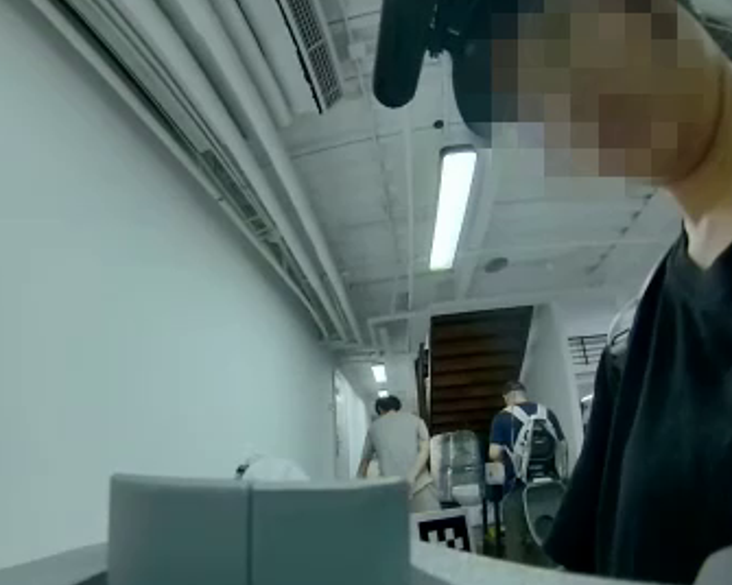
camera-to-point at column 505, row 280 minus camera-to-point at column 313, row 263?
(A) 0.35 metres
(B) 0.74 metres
(B) 0.74 metres
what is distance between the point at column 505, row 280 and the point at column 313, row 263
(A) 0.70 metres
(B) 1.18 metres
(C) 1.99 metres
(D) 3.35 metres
(C) 1.99 metres
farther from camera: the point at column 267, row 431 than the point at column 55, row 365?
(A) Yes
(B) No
(A) Yes
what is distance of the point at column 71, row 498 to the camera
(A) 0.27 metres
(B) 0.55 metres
(B) 0.55 metres
